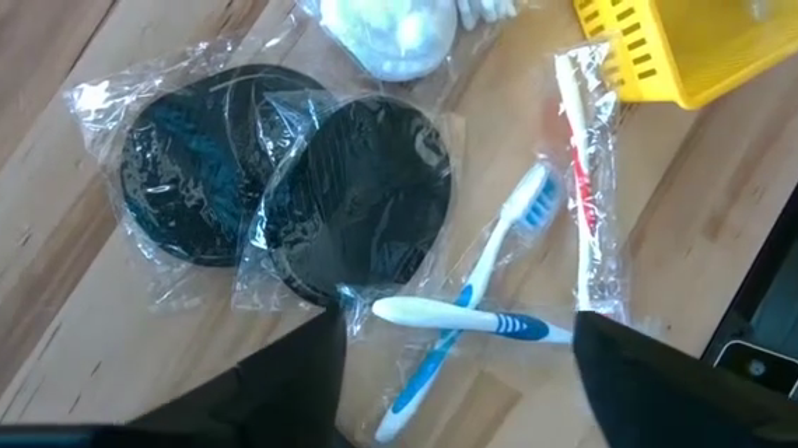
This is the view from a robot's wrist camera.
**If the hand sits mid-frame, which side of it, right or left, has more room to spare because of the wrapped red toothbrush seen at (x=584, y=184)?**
Left

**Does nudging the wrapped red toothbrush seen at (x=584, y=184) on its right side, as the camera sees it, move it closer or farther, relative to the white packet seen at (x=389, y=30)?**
Closer

